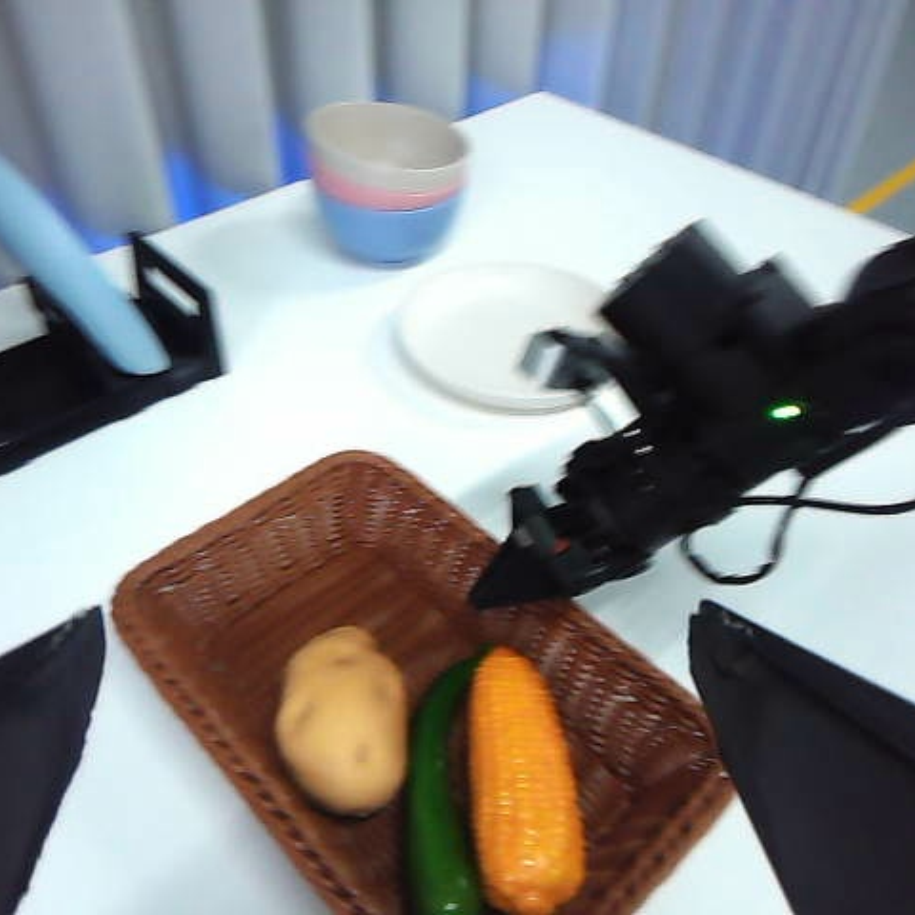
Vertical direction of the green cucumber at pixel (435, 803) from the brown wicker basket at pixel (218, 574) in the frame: down
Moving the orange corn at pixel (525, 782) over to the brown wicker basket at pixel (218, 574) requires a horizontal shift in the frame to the left.
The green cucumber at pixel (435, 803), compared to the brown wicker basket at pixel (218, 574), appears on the right side in the image.
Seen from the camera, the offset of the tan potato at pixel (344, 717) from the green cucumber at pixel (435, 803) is 44 mm to the left, 39 mm up and 7 mm forward.
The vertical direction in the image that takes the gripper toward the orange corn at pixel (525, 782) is down.
